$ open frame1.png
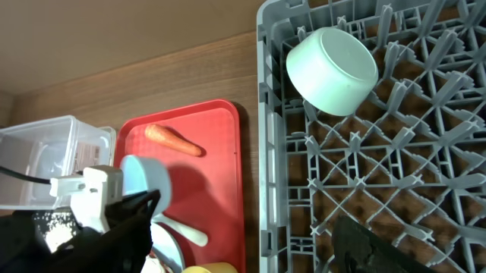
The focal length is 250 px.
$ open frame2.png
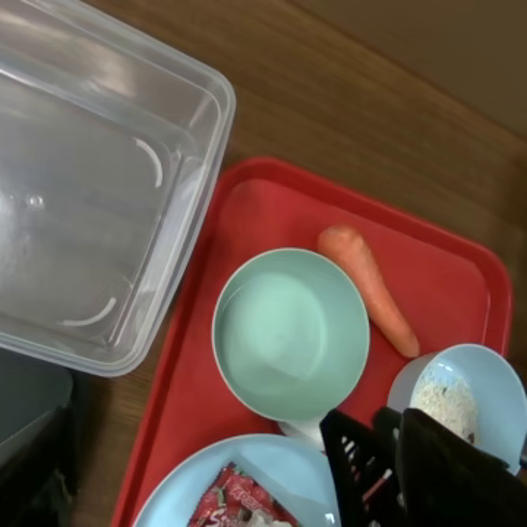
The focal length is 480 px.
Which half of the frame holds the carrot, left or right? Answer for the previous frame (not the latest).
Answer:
left
